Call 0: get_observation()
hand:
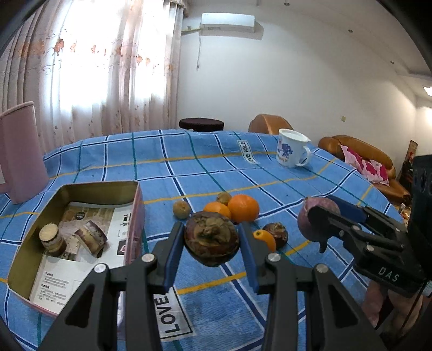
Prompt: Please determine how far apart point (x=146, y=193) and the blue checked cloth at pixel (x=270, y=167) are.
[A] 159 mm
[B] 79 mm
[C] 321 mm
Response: C

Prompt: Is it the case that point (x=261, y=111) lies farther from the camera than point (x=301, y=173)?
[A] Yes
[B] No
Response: A

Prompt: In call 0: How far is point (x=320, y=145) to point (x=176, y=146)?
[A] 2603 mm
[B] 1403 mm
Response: A

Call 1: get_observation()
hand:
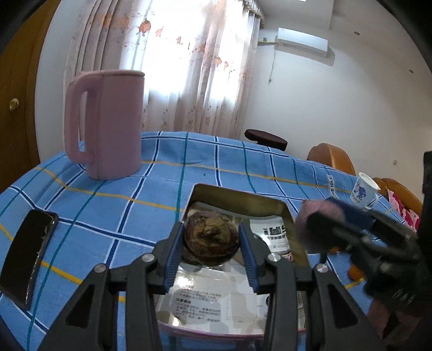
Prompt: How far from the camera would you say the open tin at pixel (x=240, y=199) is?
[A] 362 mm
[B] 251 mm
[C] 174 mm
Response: B

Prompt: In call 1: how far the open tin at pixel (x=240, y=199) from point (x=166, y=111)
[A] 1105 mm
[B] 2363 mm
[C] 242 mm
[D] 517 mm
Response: A

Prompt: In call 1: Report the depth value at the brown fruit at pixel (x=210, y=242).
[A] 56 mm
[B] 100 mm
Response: B

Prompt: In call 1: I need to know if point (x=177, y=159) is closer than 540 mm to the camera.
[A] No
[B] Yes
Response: B

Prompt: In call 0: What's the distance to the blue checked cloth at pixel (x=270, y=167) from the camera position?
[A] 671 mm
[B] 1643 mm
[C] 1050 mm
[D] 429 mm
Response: D

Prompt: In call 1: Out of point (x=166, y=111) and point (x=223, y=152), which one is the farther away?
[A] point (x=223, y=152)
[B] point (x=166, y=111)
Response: B

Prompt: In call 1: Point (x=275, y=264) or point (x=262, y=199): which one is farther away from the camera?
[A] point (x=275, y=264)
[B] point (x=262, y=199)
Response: B

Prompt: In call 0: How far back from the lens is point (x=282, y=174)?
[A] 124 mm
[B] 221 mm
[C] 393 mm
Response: C

